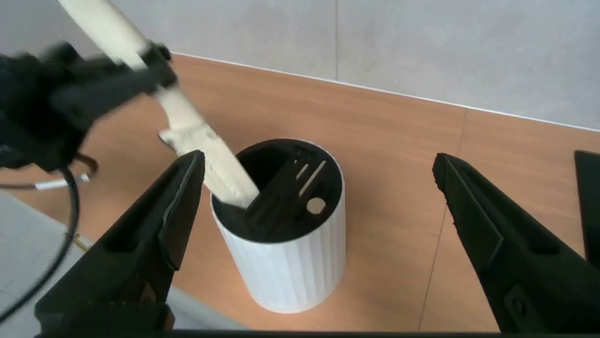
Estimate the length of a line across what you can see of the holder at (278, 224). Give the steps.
Physical size ≈ 23.3 cm
Edges: (278, 139), (278, 312)
Size in the image = 312 - 139 = 173 px
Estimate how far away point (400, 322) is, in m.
0.402
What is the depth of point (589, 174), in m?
0.517
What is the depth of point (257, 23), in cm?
77.0
